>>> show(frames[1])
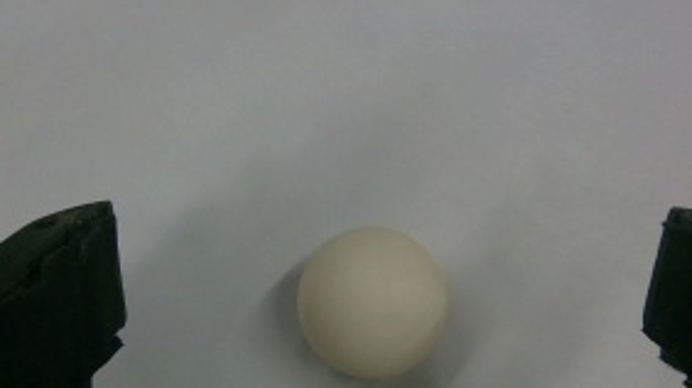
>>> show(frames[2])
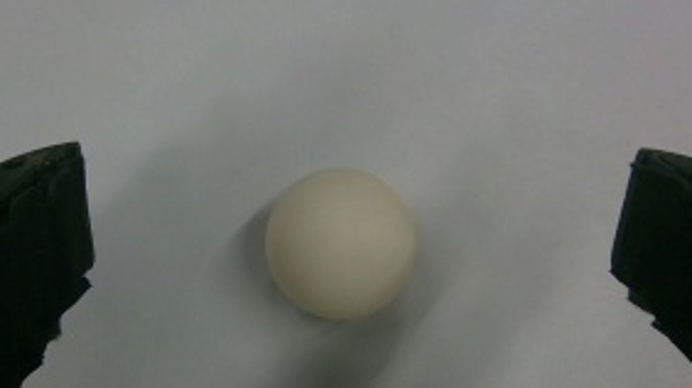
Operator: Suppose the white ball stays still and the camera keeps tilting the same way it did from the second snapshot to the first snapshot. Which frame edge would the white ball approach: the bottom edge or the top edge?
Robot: the bottom edge
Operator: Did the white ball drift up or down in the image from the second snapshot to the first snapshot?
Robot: down
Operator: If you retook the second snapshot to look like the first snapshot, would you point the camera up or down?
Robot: up
